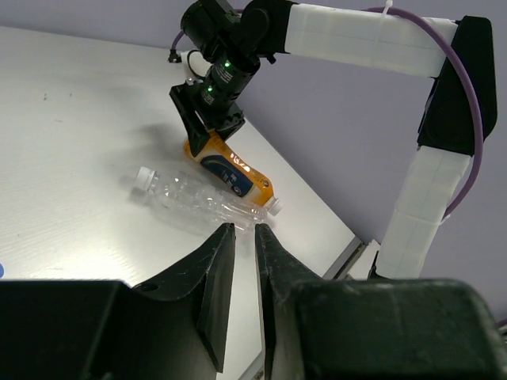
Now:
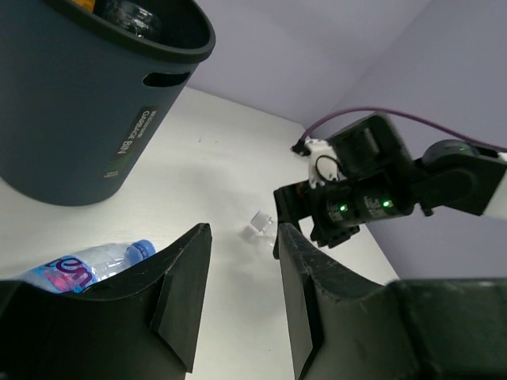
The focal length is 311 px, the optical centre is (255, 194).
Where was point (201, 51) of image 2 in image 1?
out of view
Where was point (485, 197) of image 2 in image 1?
moved
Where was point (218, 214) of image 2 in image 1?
[92, 184]
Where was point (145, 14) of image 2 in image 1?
out of view
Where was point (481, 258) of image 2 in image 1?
[380, 153]
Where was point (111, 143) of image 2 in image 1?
out of view
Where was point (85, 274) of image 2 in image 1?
out of view
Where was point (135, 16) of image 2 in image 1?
out of view
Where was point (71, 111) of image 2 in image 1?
out of view
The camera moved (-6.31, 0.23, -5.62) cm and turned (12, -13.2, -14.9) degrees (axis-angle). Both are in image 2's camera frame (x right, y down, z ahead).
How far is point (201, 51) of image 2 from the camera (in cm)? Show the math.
Same point in image 1: out of view, so can't triangulate
Estimated depth ≈ 28.8 cm
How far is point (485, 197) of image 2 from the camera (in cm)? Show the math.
Same point in image 1: it moved, so can't triangulate
Estimated depth ≈ 29.5 cm
